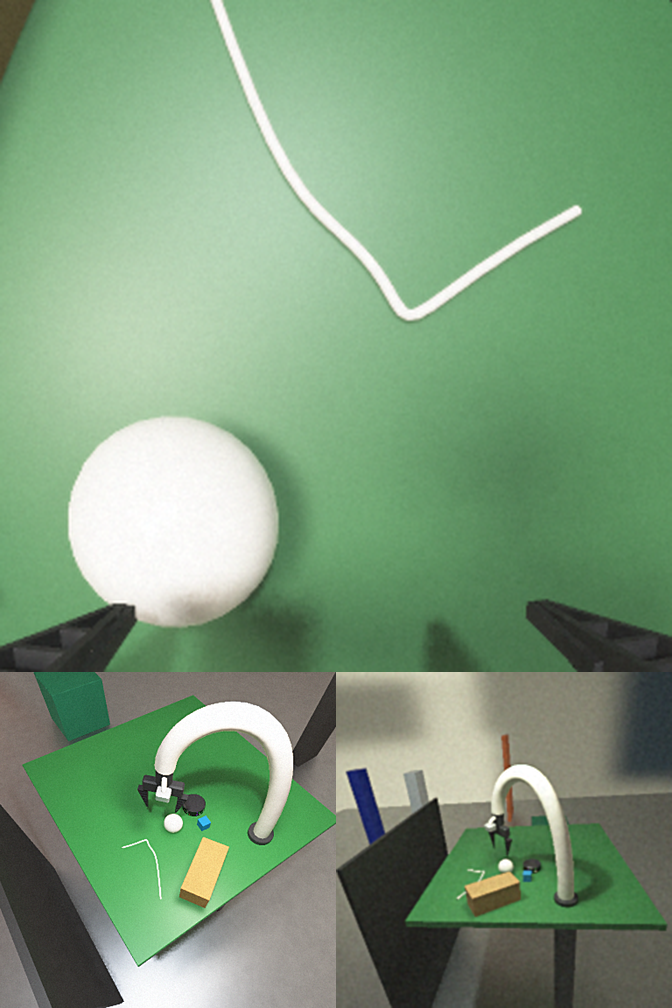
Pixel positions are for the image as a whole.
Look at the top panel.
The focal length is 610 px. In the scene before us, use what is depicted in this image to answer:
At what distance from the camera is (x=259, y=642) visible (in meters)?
0.210

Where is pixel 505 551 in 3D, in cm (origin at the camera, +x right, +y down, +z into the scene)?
(6.8, 8.4, 22.4)

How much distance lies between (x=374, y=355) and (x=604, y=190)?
126 millimetres

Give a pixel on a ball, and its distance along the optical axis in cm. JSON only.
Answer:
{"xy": [173, 520], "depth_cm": 14.8}

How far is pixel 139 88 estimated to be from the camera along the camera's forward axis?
0.224 meters

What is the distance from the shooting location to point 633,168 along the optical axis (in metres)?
0.246

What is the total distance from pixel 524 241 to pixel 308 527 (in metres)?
0.138

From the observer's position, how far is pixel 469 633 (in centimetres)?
22.0

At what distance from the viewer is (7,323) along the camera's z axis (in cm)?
21.0

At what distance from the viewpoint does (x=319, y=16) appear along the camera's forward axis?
0.235 metres

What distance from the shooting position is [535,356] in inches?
9.15

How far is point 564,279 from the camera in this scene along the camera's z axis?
237mm

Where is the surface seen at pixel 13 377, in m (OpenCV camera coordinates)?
(-0.122, 0.013, 0.208)
